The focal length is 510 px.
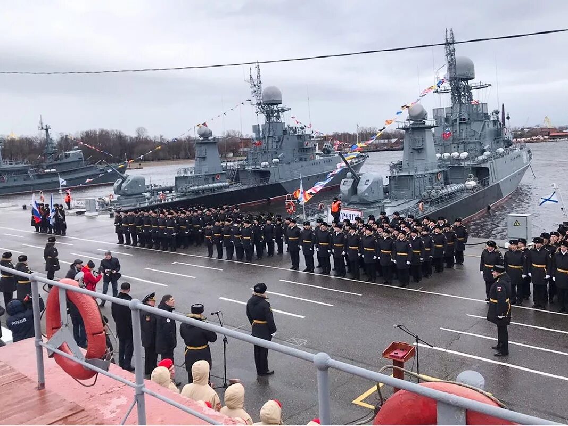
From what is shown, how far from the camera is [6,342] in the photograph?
27.6 feet

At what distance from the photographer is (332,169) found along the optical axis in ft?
151

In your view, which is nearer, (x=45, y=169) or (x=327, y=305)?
(x=327, y=305)

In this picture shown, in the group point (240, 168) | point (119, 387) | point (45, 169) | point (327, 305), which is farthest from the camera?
point (45, 169)

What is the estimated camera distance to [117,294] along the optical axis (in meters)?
12.1

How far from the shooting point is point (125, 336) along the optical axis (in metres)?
8.11

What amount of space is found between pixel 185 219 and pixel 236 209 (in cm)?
272

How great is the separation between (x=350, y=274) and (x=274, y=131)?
99.3 ft

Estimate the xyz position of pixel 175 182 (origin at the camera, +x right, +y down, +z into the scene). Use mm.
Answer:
(-8235, -2281, 38357)

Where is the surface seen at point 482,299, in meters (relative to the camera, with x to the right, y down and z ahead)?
(4.60, 2.01, 11.75)

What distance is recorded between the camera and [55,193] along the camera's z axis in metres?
60.1

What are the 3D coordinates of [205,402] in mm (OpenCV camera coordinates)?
(-744, 1805, 4810)

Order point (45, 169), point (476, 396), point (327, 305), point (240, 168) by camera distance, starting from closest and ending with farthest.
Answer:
point (476, 396)
point (327, 305)
point (240, 168)
point (45, 169)

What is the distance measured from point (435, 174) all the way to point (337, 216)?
8.28 meters

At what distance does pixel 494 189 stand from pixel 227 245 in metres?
21.2

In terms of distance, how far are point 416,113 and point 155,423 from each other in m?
24.8

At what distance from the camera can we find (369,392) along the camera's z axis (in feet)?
23.4

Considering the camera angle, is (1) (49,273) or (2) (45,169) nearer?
(1) (49,273)

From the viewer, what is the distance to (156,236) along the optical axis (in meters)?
20.0

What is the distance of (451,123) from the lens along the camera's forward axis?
34.5m

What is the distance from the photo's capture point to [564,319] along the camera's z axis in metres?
10.2

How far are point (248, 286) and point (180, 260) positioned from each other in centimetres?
502

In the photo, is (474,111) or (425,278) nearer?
(425,278)
